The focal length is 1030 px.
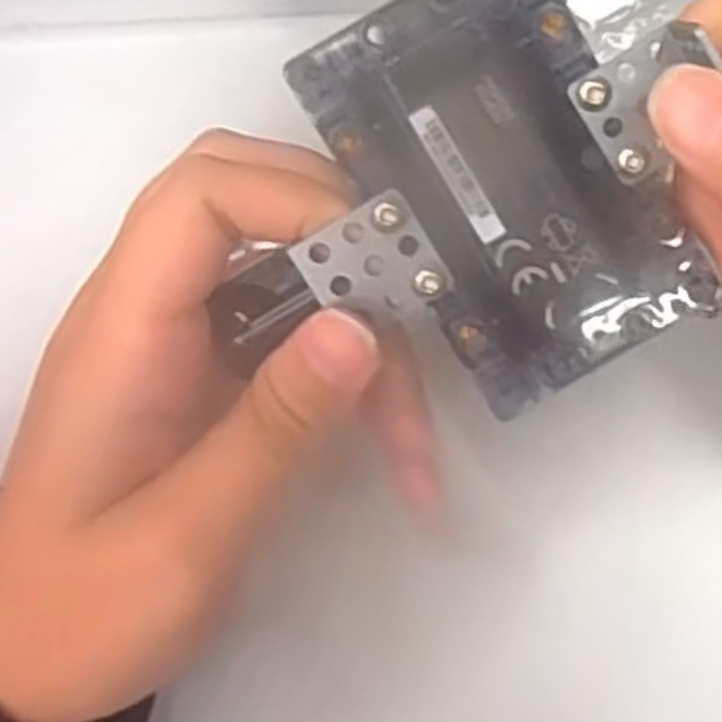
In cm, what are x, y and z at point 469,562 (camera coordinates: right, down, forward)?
(3.0, 5.3, 28.8)

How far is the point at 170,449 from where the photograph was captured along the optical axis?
0.21 m

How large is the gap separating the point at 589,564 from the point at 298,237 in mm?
131

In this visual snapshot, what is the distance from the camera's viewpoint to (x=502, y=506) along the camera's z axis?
0.947 ft

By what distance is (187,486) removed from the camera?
0.688ft

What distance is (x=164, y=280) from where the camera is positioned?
205 millimetres

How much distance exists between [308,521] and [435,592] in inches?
1.52

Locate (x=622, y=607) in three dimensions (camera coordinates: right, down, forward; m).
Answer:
(0.070, 0.065, 0.283)

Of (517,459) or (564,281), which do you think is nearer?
(564,281)

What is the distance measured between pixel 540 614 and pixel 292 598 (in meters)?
0.07

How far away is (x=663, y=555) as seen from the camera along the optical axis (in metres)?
0.28

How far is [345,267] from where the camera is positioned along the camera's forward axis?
212 mm

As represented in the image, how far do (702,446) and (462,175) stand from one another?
0.400 ft

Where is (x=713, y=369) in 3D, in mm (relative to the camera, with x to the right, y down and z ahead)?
(98, 3, 282)

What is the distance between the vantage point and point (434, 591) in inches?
11.35

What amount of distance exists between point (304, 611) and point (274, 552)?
17 mm

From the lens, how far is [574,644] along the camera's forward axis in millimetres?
283

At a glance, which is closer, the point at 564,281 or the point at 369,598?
the point at 564,281

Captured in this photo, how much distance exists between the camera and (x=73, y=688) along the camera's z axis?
0.22 m
